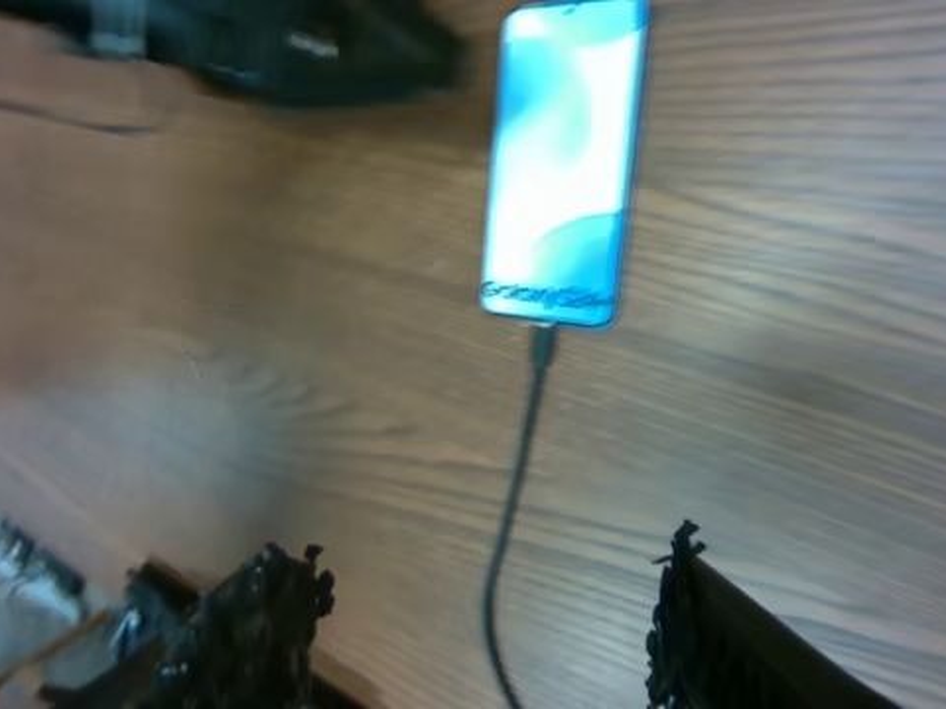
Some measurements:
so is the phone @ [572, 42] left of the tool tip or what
nope
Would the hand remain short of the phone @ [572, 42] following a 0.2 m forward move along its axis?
yep
